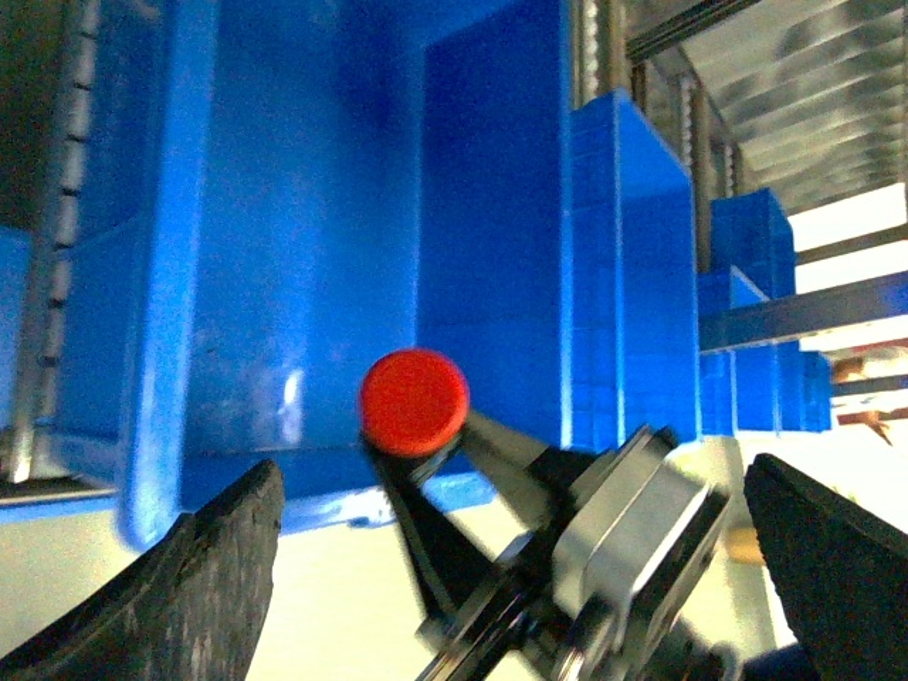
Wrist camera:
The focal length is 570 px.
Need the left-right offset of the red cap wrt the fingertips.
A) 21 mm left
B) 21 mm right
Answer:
A)
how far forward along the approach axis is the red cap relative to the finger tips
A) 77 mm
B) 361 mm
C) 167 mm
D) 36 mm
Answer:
A)
